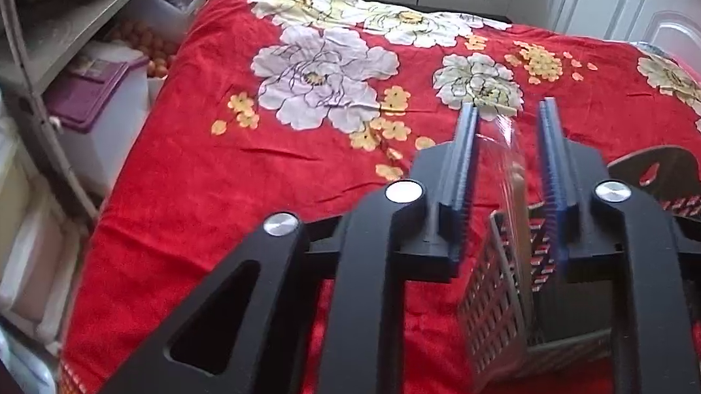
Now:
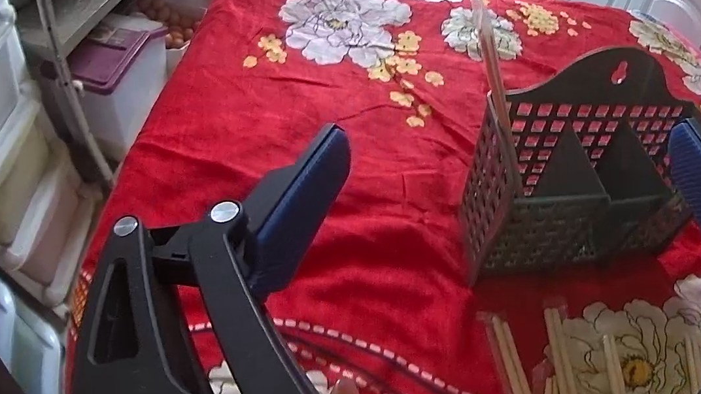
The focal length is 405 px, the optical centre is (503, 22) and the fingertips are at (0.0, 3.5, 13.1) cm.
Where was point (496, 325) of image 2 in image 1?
out of view
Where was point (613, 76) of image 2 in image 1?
[642, 179]
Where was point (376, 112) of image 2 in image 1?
[360, 191]
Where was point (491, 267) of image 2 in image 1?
[498, 380]
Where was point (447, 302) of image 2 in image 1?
out of view
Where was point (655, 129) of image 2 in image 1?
[682, 215]
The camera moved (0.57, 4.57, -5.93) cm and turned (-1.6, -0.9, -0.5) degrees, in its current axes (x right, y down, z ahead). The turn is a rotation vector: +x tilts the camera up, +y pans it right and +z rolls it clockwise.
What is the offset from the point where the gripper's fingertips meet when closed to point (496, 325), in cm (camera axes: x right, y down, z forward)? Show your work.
In image 1: out of view, so can't triangulate
Depth by eye ≈ 20.9 cm
Right of the camera ≈ -0.4 cm
Down from the camera ≈ 19.8 cm
Offset = (right, down, depth) − fingertips = (-0.4, 19.8, 20.9) − (0.0, 3.5, 13.1) = (-0.4, 16.3, 7.8) cm
Between the fingers? no
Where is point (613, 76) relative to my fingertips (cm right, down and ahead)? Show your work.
In image 1: (642, 179)
Lens distortion: too large to triangulate
Depth by eye ≈ 27.5 cm
Right of the camera ≈ 7.8 cm
Down from the camera ≈ 3.8 cm
Offset = (right, down, depth) − fingertips = (7.8, 3.8, 27.5) − (0.0, 3.5, 13.1) = (7.8, 0.3, 14.4) cm
Between the fingers? no
